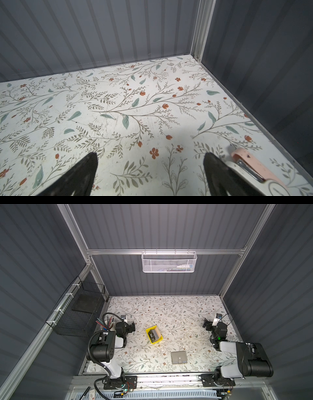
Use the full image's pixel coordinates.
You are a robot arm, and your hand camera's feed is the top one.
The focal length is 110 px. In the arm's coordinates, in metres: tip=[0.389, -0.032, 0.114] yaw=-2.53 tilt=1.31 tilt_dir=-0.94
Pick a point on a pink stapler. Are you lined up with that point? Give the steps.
Pink stapler: pixel (250, 168)
Going straight down, the gripper lands at: (153, 187)
Error right in the image ~ 0.137 m
Error up in the image ~ 0.014 m
Image right, in the arm's axes = (cos(yaw), sin(yaw)) = (cos(-2.53), sin(-2.53)) = (-0.819, -0.574)
Image up, in the arm's axes = (-sin(yaw), cos(yaw)) = (0.574, -0.819)
Move = error right * image right + error up * image up = 0.137 * (-0.819, -0.574) + 0.014 * (0.574, -0.819) = (-0.104, -0.090) m
New position = tip + move = (0.389, -0.032) + (-0.104, -0.090) = (0.285, -0.122) m
Length of the move = sqrt((-0.104)**2 + (-0.090)**2) = 0.138 m
Lined up (within 0.02 m)? 0.138 >= 0.02, so no
